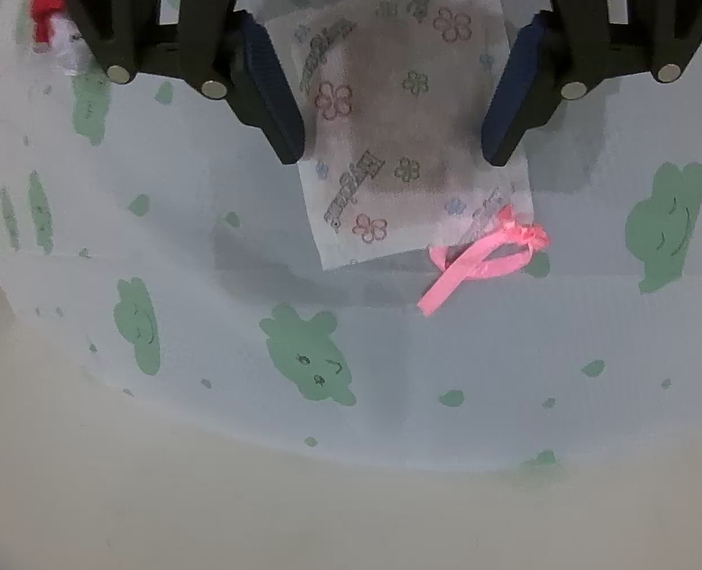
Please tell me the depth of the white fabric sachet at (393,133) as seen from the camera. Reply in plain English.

I'd estimate 4.4 inches.

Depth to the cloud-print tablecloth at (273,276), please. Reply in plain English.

Its depth is about 6.1 inches.

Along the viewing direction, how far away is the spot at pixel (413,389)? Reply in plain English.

The camera is 6.5 inches from the spot at pixel (413,389).

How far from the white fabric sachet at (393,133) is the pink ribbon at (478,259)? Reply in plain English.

~2.3 inches

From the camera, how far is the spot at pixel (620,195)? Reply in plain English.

Depth: 4.3 inches.

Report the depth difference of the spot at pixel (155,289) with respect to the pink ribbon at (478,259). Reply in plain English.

The spot at pixel (155,289) is 2.0 inches farther back.

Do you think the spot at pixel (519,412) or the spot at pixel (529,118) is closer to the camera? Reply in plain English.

The spot at pixel (529,118) is closer to the camera.

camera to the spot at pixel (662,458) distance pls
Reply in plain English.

Roughly 6.1 inches from the viewpoint.

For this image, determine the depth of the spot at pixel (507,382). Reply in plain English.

6.3 inches from the camera.

